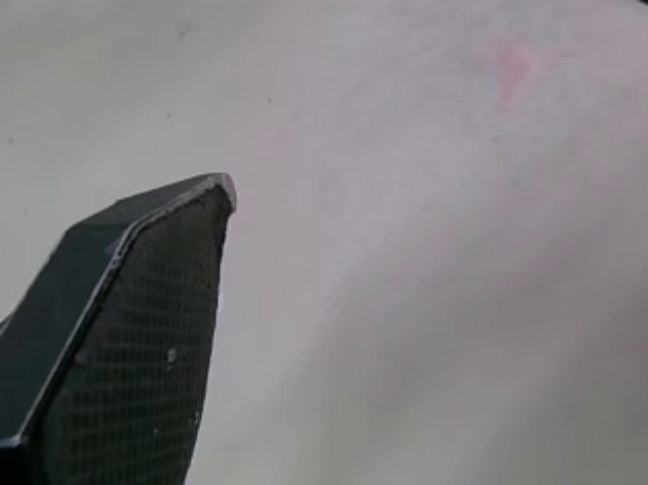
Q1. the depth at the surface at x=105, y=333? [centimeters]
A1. 7.1

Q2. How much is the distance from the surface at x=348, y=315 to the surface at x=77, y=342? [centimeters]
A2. 11.0

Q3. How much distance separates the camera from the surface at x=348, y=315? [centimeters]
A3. 17.4

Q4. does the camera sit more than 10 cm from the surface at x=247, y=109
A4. yes

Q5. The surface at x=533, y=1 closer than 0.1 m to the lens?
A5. no

